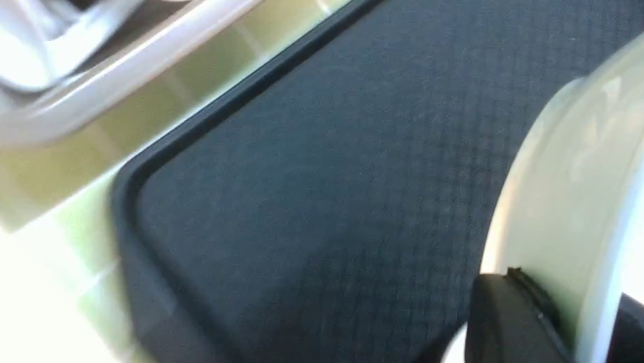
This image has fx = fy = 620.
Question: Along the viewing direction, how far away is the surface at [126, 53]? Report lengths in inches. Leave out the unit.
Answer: 9.1

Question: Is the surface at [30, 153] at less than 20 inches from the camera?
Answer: Yes

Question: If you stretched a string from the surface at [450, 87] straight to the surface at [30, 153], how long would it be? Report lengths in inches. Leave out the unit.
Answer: 9.2

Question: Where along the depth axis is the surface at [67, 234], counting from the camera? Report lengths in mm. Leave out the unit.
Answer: 303

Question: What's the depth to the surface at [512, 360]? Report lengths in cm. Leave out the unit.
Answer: 9.2

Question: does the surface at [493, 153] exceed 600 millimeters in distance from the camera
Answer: No

